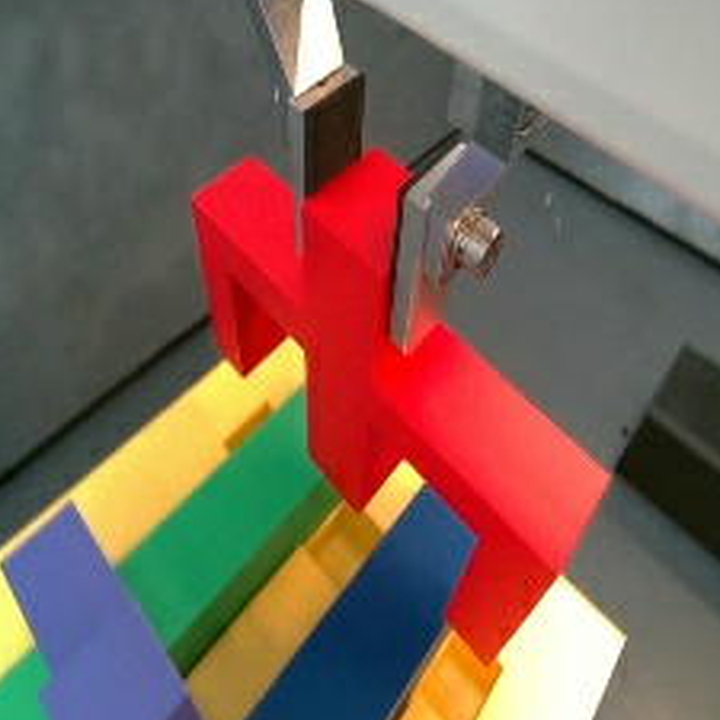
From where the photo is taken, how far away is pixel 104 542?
0.766ft

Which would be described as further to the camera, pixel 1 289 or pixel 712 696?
pixel 1 289

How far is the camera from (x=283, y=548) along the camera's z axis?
0.233 metres

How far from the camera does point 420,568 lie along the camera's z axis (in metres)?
0.211

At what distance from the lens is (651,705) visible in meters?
0.268

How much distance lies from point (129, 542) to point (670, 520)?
326 mm

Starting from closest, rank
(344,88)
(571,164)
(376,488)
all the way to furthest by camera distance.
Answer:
(344,88) → (376,488) → (571,164)

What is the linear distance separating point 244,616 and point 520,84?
7.92 inches

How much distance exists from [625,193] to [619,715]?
0.378 m

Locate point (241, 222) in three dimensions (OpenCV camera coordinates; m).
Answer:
(-0.043, -0.038, 0.182)

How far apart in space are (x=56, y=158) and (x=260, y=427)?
0.703 ft

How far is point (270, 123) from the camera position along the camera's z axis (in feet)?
1.384

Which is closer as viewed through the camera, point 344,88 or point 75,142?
point 344,88

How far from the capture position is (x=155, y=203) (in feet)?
1.187

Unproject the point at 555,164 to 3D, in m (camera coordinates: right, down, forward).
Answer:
(0.205, -0.154, 0.540)

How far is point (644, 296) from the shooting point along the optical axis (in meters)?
0.446

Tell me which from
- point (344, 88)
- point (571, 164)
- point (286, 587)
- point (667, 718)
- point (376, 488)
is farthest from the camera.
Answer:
point (571, 164)

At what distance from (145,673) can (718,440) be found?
0.375 meters

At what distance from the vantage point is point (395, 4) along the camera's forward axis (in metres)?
0.085

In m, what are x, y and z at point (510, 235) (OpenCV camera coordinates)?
(0.141, -0.088, 0.479)

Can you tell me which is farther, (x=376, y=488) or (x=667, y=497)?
(x=667, y=497)

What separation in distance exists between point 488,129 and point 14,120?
33.4 cm

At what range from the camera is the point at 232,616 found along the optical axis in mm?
220
